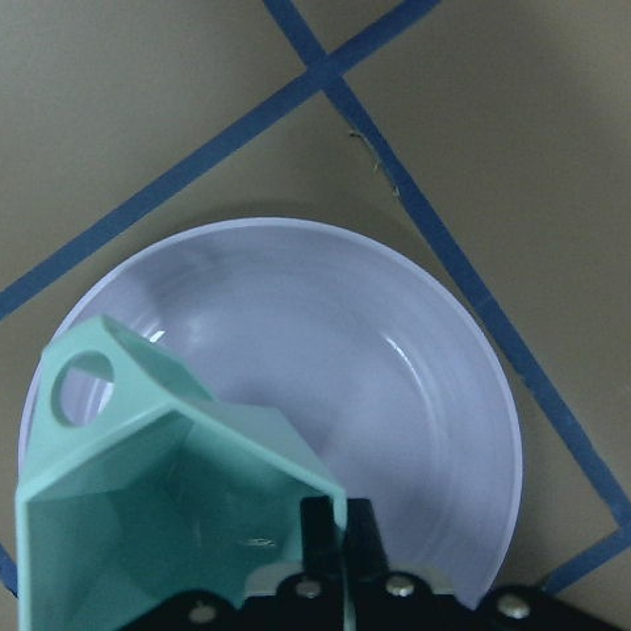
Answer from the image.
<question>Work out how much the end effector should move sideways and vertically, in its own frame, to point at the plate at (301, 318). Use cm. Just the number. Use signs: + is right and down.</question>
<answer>-0.8, -4.6</answer>
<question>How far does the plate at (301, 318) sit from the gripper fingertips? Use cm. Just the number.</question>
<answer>11.3</answer>
